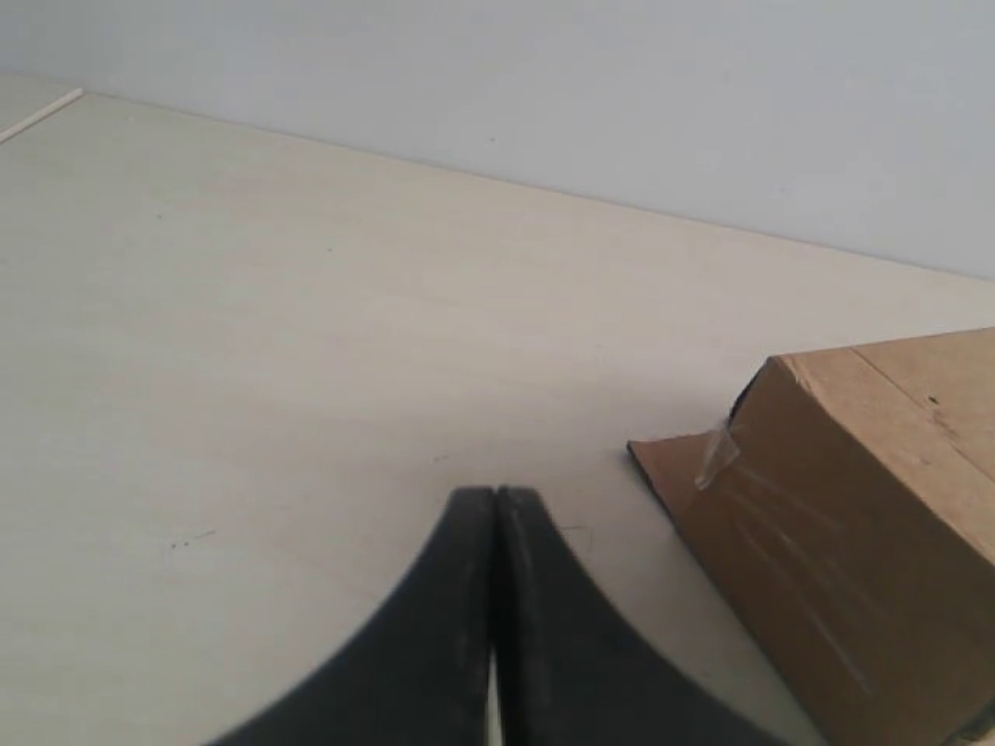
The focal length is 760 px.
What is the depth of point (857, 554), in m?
0.277
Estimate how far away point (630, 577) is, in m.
0.345
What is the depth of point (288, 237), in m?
0.539
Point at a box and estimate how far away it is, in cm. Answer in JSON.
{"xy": [834, 505], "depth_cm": 28.6}
